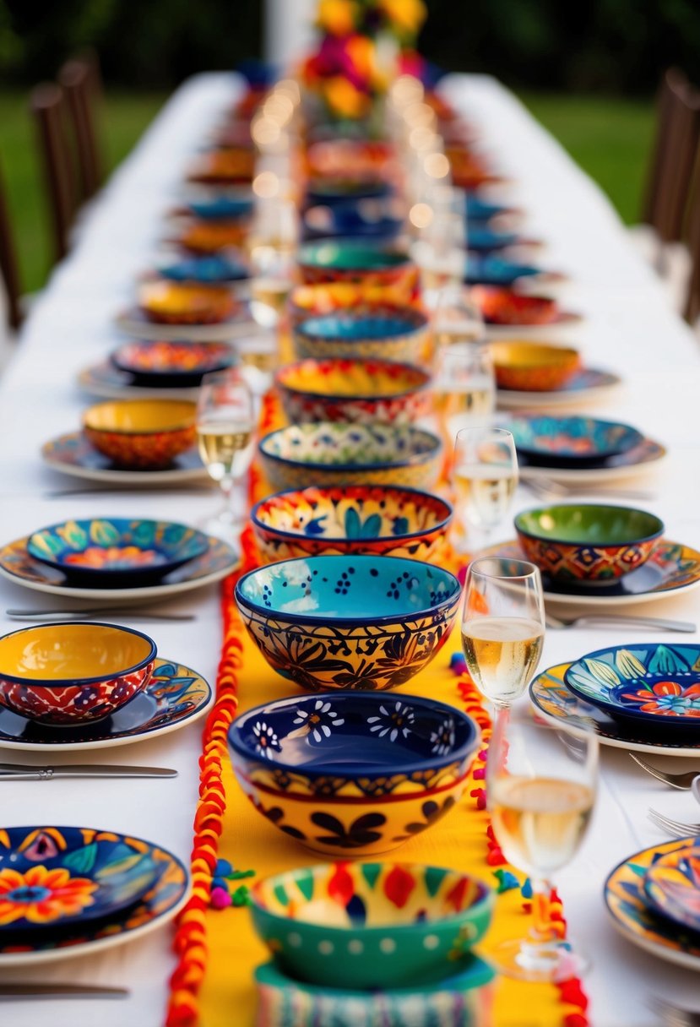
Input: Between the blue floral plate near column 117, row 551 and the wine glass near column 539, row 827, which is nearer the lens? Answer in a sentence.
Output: Between the blue floral plate near column 117, row 551 and the wine glass near column 539, row 827, the nearer to the camera turns out to be the wine glass.
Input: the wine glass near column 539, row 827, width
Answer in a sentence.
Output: Edge to edge, the wine glass near column 539, row 827 spans 0.07 metres.
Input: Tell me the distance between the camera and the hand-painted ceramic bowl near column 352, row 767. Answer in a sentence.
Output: From the lens, the hand-painted ceramic bowl near column 352, row 767 is about 1.81 metres away.
